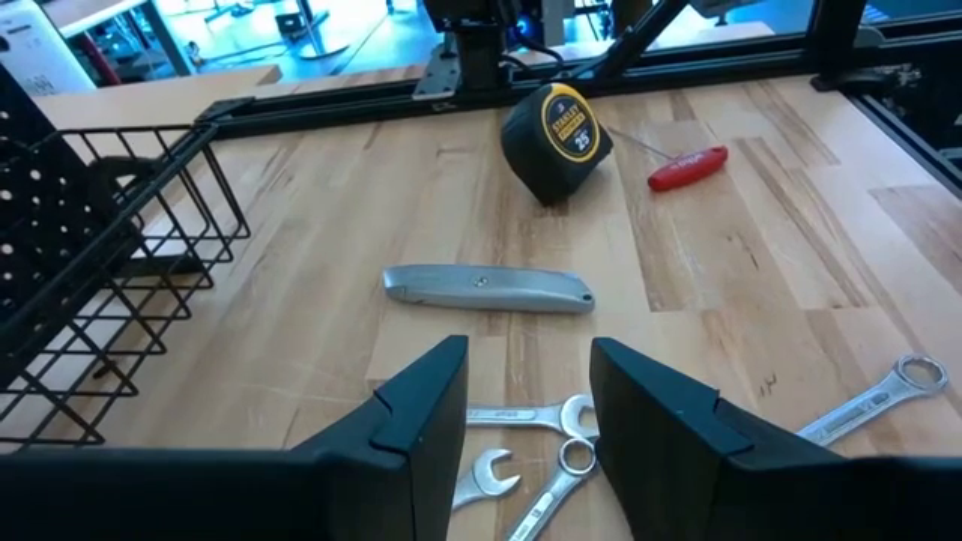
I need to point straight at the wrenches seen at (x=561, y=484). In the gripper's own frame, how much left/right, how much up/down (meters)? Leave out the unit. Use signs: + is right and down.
+0.026, +0.118
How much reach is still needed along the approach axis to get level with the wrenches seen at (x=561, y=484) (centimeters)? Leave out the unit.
8.8
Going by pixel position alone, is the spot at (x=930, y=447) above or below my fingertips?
below
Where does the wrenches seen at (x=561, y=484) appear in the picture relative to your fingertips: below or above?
below
